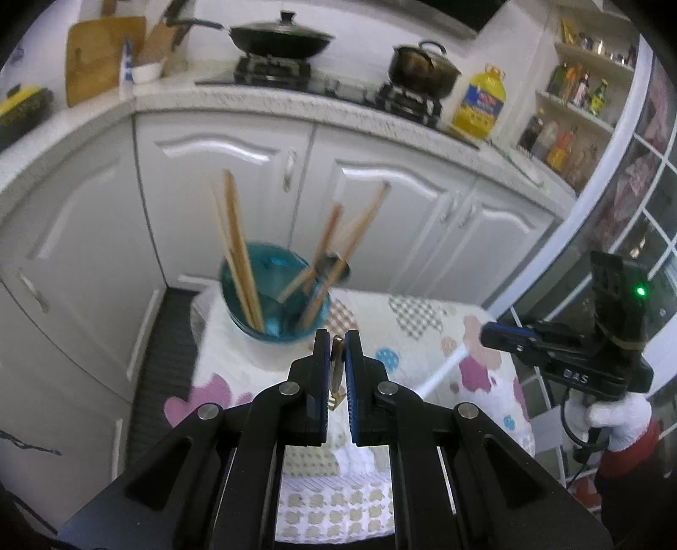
**Question:** What's the distance between the thin white utensil seen at (x=440, y=372) and the metal spoon seen at (x=336, y=266), in millimeters?
**Answer:** 281

**Question:** depth from camera for the spot at (x=525, y=214)
[millimeters]
**Answer:** 688

**Question:** If I'm looking through this camera, how far away is the metal spoon seen at (x=336, y=266), in millimeters?
**Answer:** 278

